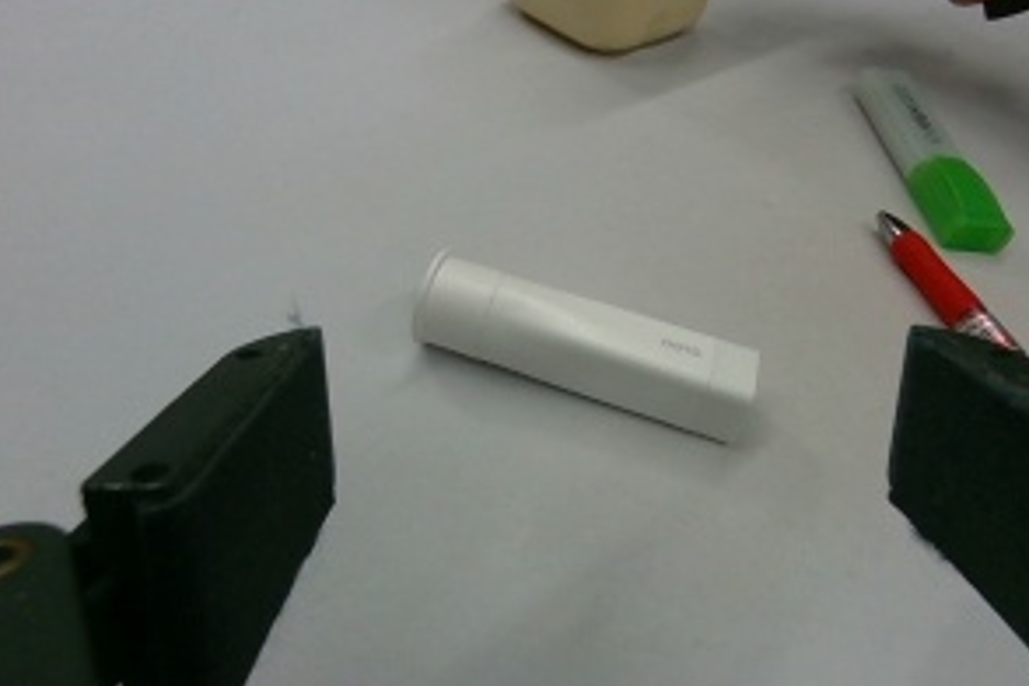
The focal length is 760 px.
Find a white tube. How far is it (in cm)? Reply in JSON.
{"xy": [586, 348], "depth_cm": 19.3}
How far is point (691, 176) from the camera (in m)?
0.293
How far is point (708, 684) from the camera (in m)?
0.154
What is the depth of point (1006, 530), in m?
0.081
